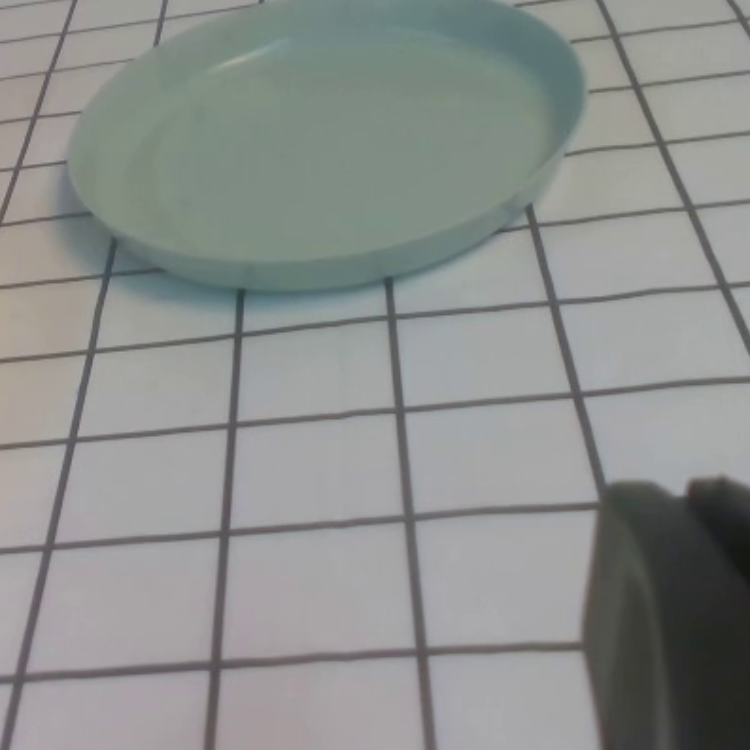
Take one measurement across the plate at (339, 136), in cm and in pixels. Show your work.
Actual span: about 20.6 cm
Opposite edges: (76, 190), (584, 89)
Span in the image = sqrt((584 - 76)^2 + (190 - 89)^2) = 518 px
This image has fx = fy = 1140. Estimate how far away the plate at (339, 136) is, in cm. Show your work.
Depth = focal length * actual span / span in the image = 1140 * 20.6 / 518 = 45.3 cm
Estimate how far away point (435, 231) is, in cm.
39.4
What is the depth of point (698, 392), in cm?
34.1
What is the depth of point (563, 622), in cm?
28.8
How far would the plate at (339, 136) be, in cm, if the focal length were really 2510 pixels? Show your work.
Depth = focal length * actual span / span in the image = 2510 * 20.6 / 518 = 99.8 cm
